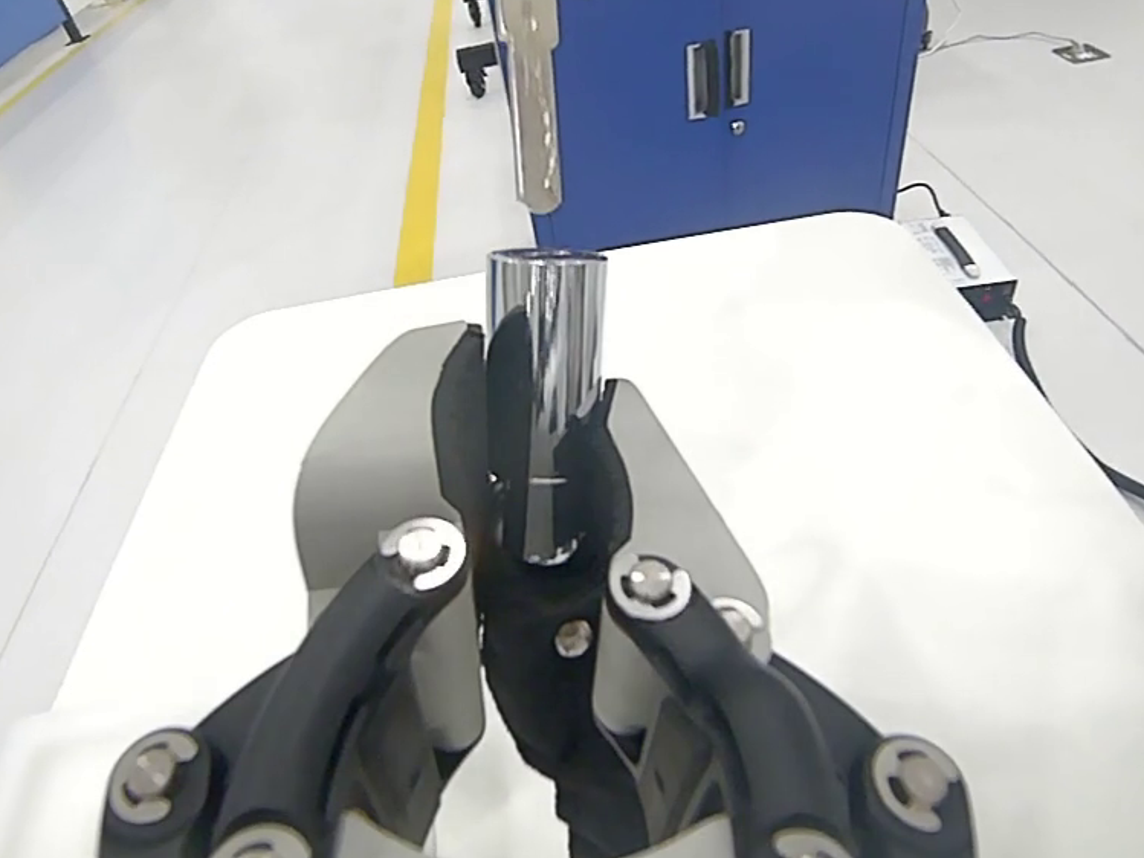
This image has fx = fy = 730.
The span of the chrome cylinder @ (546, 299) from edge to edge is 0.02 m.
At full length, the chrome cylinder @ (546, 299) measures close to 0.05 m.
